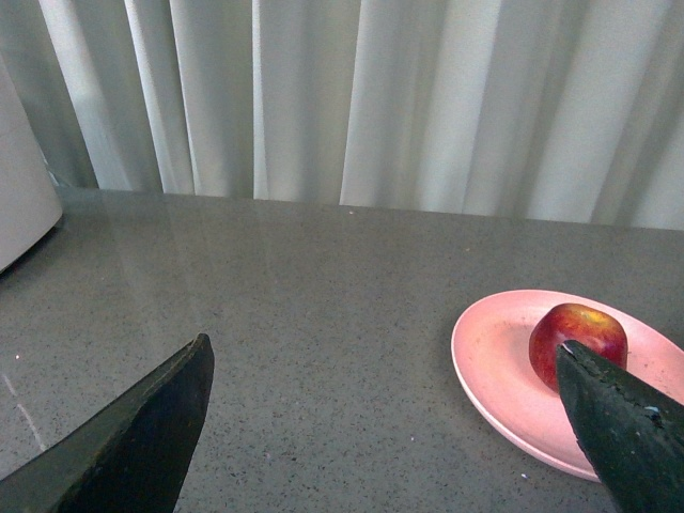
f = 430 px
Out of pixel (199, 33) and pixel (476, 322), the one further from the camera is pixel (199, 33).
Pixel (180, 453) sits 85 mm from the camera.
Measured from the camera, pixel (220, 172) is 750 mm away.
